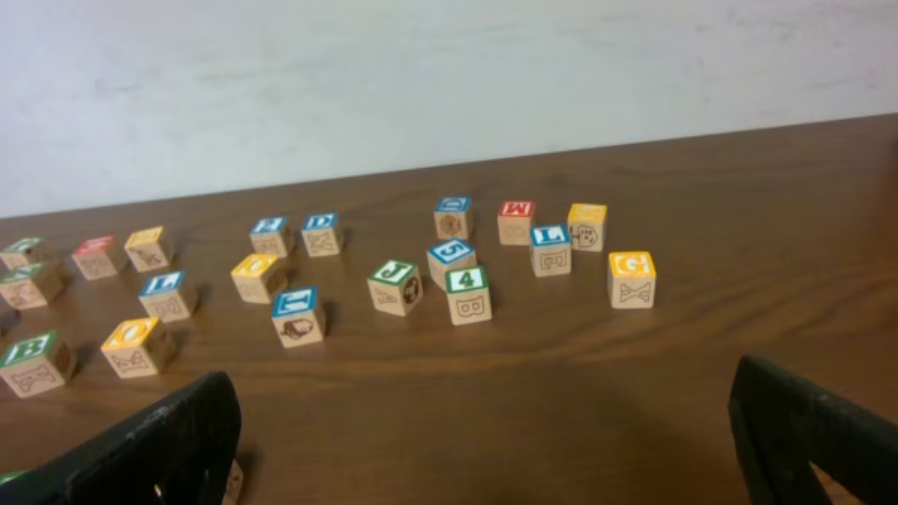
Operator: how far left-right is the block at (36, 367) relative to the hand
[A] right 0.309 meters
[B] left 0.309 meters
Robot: B
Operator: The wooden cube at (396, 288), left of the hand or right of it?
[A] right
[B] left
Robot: B
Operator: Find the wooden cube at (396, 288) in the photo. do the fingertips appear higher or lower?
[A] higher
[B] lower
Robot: B
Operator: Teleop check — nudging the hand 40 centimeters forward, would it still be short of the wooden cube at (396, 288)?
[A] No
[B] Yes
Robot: A
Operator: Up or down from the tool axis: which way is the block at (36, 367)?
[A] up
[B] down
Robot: B
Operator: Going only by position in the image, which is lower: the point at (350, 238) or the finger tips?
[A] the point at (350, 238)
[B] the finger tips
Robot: B
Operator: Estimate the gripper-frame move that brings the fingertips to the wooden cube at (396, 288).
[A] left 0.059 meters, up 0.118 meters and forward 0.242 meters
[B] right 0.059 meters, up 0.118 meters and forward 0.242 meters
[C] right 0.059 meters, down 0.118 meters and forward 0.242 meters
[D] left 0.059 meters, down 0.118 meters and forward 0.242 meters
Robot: D
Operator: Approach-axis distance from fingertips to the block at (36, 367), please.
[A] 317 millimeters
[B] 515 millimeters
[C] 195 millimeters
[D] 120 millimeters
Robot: C
